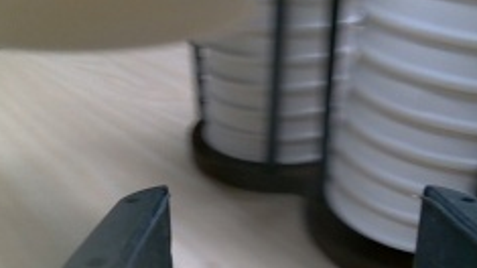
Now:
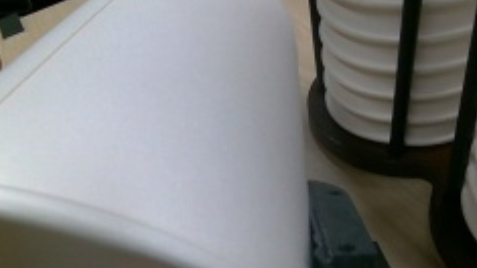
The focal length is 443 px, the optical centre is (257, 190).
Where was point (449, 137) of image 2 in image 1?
[316, 155]
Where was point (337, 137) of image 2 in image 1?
[217, 160]
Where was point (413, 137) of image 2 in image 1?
[284, 155]
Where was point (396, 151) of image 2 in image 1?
[270, 167]
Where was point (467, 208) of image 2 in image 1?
[336, 199]
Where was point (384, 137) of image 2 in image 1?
[259, 157]
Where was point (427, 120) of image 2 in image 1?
[295, 138]
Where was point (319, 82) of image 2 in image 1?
[198, 121]
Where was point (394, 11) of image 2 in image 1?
[266, 34]
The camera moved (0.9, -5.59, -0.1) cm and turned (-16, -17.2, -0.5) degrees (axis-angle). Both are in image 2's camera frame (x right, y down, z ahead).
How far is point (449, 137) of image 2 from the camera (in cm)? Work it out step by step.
Same point in image 1: (316, 155)
Lens distortion: small
Without the rotation = (316, 155) rotated by (16, 17.2, 0.5) degrees = (473, 14)
Parallax in y = 14 - 137 = -123 px
Pixels from centre = 14 - 190 = -176 px
Depth = (focal length · move down - pixels from centre · move ahead) / parallax = (443 · (-5.59) - (-176) · (-0.1)) / (-123) = (-2476.37 - 17.6) / (-123) = -2493.97 / (-123) = 20.3 cm
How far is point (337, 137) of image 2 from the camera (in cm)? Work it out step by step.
Same point in image 1: (217, 160)
Lens distortion: small
Without the rotation = (217, 160) rotated by (16, 17.2, 0.5) degrees = (355, 27)
Parallax in y = 27 - 137 = -110 px
Pixels from centre = 27 - 190 = -163 px
Depth = (focal length · move down - pixels from centre · move ahead) / parallax = (443 · (-5.59) - (-163) · (-0.1)) / (-110) = (-2476.37 - 16.3) / (-110) = -2492.67 / (-110) = 22.7 cm
